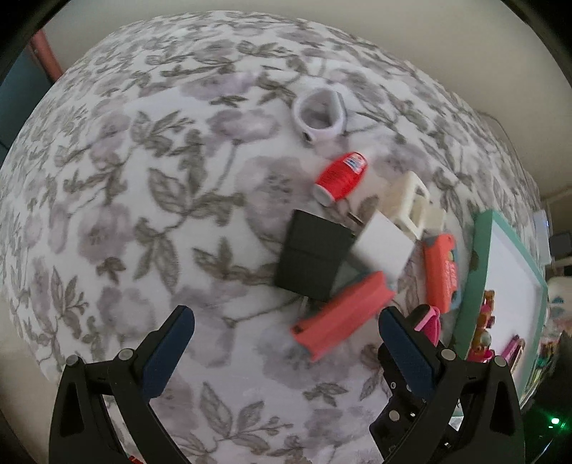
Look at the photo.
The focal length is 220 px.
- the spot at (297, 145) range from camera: 18.3cm
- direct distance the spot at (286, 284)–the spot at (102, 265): 16.2cm
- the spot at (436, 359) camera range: 6.1cm
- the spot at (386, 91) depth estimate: 21.0cm
